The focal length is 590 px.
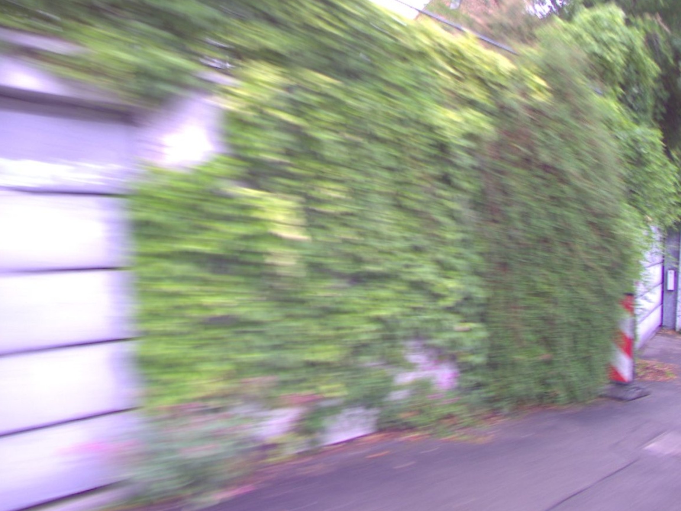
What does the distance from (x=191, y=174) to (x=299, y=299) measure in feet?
4.02

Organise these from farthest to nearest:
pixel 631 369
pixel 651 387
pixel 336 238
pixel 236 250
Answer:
pixel 631 369 → pixel 651 387 → pixel 336 238 → pixel 236 250

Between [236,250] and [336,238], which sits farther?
[336,238]

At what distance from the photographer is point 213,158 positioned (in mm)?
3691

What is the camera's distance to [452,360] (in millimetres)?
5779

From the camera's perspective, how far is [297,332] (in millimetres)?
4245

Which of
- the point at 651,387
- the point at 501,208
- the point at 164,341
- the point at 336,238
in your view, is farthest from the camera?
the point at 651,387

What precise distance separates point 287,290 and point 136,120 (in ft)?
5.00

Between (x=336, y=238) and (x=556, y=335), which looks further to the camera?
(x=556, y=335)

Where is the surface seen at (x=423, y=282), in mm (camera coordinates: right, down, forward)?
(710, 224, 5199)

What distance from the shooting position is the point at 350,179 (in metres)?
4.49

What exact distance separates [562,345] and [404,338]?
2.14 metres

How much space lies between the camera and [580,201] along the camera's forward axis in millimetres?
6240

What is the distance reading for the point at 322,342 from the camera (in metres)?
4.36

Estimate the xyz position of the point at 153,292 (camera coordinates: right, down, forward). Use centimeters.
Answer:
(-114, 22, 349)

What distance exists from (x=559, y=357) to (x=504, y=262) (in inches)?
45.0

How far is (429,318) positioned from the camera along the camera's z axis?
17.5ft

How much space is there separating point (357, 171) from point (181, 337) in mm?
1816

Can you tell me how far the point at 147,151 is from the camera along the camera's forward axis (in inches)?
141

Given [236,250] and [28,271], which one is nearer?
[28,271]

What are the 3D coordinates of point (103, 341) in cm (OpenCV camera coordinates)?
(-141, 49, 338)

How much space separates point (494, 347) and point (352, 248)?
212 centimetres

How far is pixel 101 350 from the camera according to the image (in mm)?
3356
